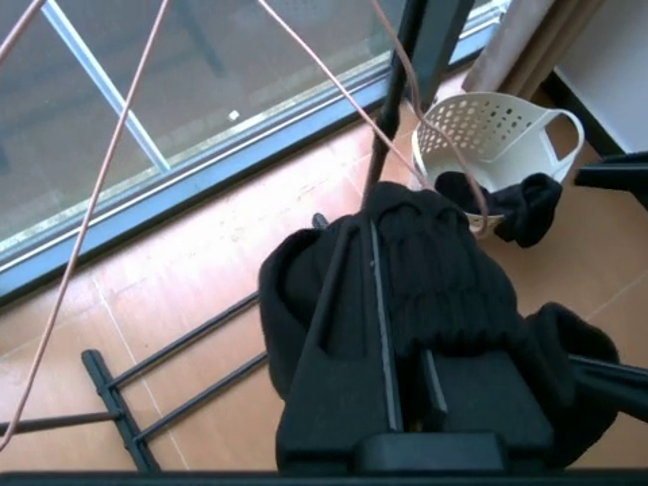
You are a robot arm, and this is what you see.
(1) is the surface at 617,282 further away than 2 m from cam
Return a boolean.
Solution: False
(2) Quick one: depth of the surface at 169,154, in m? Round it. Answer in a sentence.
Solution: The distance from the camera to the surface at 169,154 is 1.3 m.
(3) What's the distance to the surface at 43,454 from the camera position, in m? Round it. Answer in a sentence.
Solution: In this image, the depth of the surface at 43,454 is roughly 1.2 m.
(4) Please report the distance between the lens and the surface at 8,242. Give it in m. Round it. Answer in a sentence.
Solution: The z-distance from the camera to the surface at 8,242 is 1.3 m.
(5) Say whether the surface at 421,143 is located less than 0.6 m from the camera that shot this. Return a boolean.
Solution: False
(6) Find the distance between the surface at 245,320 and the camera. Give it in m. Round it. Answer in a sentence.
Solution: The scene depth at the surface at 245,320 is 1.3 m.
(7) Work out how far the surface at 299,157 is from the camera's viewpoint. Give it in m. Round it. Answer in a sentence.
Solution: The surface at 299,157 is at a depth of 1.5 m.
